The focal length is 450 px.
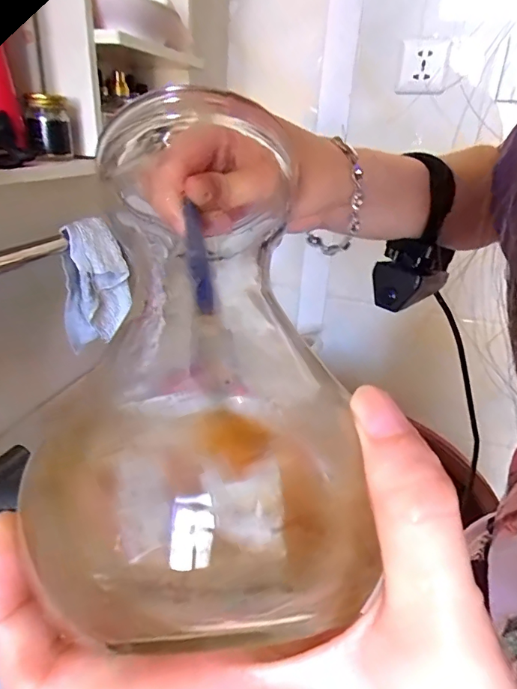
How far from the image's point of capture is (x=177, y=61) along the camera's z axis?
525mm

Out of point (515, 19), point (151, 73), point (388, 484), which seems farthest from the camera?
point (515, 19)

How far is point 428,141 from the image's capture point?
0.837 meters

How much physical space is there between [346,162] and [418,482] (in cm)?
18.0

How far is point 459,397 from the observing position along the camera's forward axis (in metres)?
1.047

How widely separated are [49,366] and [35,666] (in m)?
0.534

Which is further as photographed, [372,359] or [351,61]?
[372,359]

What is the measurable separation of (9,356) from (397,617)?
542 mm

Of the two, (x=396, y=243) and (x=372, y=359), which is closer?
(x=396, y=243)

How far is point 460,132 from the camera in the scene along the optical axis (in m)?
0.819

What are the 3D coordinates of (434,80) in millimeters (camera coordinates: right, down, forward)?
(315, -474, 799)

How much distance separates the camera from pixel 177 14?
1.623ft

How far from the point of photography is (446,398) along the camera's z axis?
105.1 cm

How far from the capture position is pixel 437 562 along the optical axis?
81 millimetres

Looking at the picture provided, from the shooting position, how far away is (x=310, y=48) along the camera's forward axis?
957 mm

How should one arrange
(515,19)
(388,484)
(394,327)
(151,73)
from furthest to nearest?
(394,327), (515,19), (151,73), (388,484)

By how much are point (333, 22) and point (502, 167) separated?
2.178 feet

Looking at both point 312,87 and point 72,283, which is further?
point 312,87

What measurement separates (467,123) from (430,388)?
562 mm

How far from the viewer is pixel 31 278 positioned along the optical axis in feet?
1.487

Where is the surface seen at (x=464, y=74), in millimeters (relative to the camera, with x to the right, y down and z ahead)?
(364, -476, 786)

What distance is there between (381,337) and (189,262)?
934mm

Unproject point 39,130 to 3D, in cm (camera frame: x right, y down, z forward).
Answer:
(-19.6, -19.1, 39.8)
